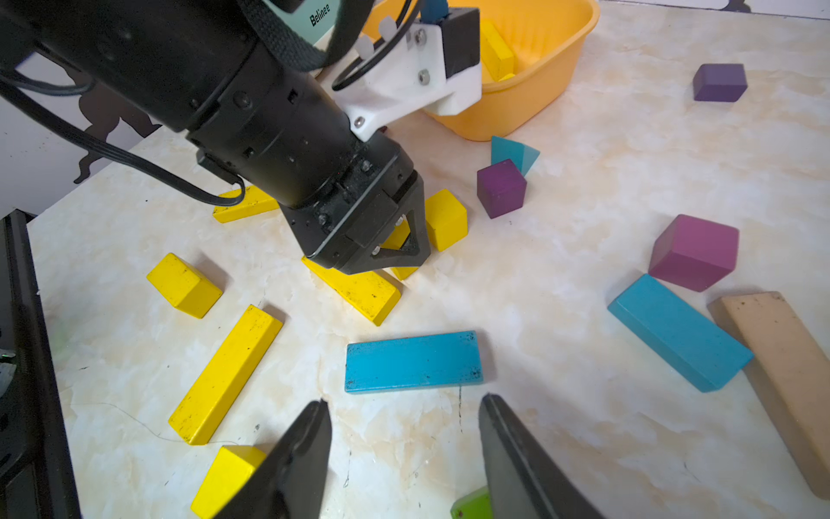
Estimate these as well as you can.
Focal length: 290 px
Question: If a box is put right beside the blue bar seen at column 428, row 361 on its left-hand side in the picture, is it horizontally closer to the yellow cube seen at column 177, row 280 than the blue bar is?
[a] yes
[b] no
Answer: a

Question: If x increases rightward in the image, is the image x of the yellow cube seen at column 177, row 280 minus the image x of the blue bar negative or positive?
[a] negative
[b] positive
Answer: a

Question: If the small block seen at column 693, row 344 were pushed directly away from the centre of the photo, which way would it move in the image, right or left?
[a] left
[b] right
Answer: b

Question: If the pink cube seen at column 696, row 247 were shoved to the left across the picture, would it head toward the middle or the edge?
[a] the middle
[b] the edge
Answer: a

